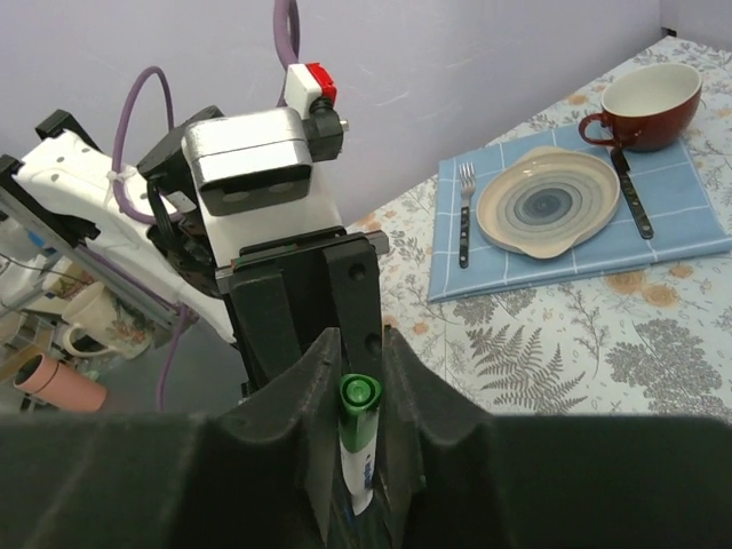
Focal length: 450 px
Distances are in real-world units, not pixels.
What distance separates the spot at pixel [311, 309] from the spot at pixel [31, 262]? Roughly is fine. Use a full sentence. The real-world distance between the spot at pixel [311, 309] and the spot at pixel [31, 262] is approximately 52 inches.
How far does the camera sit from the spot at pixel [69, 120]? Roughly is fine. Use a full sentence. The camera sees the spot at pixel [69, 120] at a depth of 16 inches.
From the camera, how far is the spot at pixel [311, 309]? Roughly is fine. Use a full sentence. Looking through the camera, the spot at pixel [311, 309] is about 8 inches away.
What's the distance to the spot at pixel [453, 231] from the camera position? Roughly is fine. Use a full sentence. The range from the camera to the spot at pixel [453, 231] is 27 inches.
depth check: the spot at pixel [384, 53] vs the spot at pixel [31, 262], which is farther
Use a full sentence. Of the spot at pixel [384, 53] and the spot at pixel [31, 262], the camera is farther from the spot at pixel [31, 262].
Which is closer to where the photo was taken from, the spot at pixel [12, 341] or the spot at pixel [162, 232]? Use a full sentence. For the spot at pixel [12, 341] versus the spot at pixel [162, 232], closer to the camera is the spot at pixel [162, 232].
